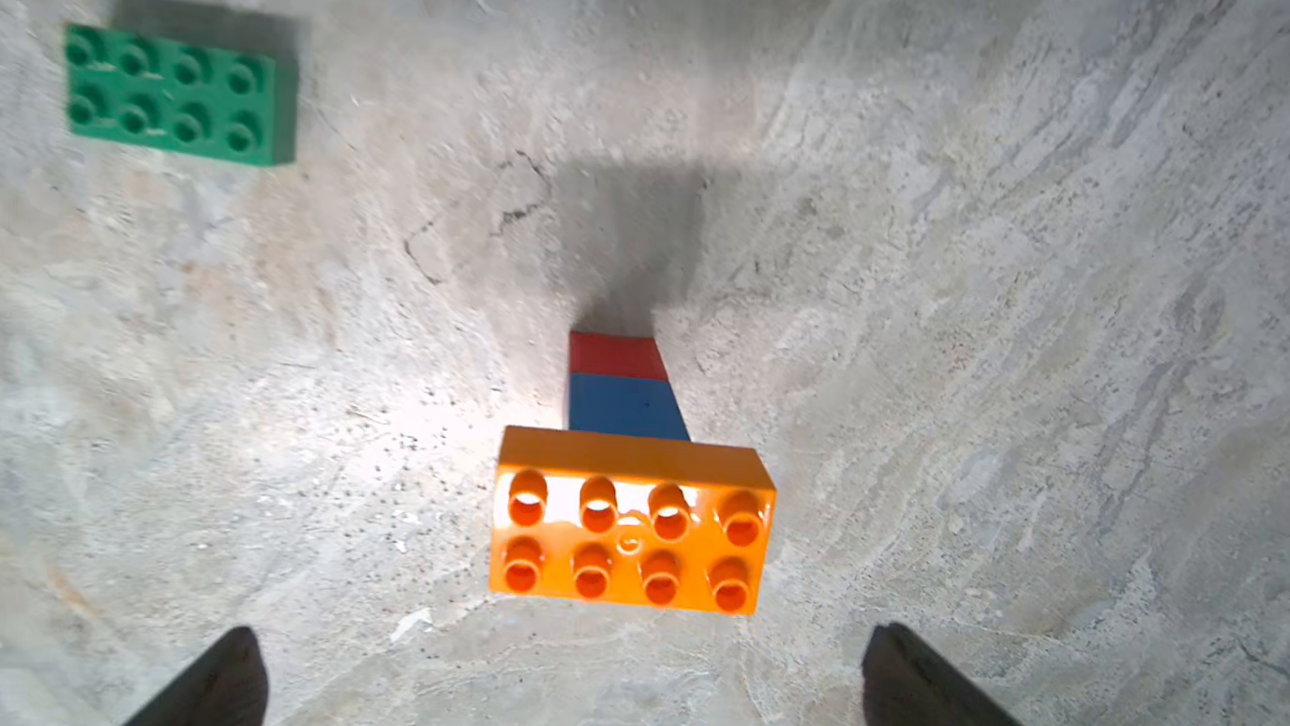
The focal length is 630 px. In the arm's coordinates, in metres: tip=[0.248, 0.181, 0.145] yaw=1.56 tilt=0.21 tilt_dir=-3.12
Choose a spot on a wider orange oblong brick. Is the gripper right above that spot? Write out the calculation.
Wider orange oblong brick: pixel (616, 488)
Spot straight below the gripper: (560, 489)
Error right in the picture ≈ 0.013 m
Error up in the picture ≈ 0.001 m
Picture right, in the arm's axes = (cos(yaw), sin(yaw)) = (cos(1.56), sin(1.56)) = (0.011, 1.000)
Picture up, in the arm's axes = (-sin(yaw), cos(yaw)) = (-1.000, 0.011)
Move = error right · picture right + error up · picture up = 0.013 · (0.011, 1.000) + 0.001 · (-1.000, 0.011) = (-0.001, 0.013) m
Goal = tip + move = (0.248, 0.181) + (-0.001, 0.013) = (0.247, 0.194) m
Distance to move = √((-0.001)² + 0.013²) = 0.013 m
Lined up (within 0.02 m)? 0.013 < 0.02, so yes
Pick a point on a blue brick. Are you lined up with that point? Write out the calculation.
Blue brick: pixel (616, 406)
Spot straight below the gripper: (560, 489)
Error right in the picture ≈ 0.016 m
Error up in the picture ≈ 0.002 m
Picture right, in the arm's axes = (cos(yaw), sin(yaw)) = (cos(1.56), sin(1.56)) = (0.011, 1.000)
Picture up, in the arm's axes = (-sin(yaw), cos(yaw)) = (-1.000, 0.011)
Move = error right · picture right + error up · picture up = 0.016 · (0.011, 1.000) + 0.002 · (-1.000, 0.011) = (-0.002, 0.016) m
Goal = tip + move = (0.248, 0.181) + (-0.002, 0.016) = (0.246, 0.197) m
Distance to move = √((-0.002)² + 0.016²) = 0.016 m
Lined up (within 0.02 m)? 0.016 < 0.02, so yes
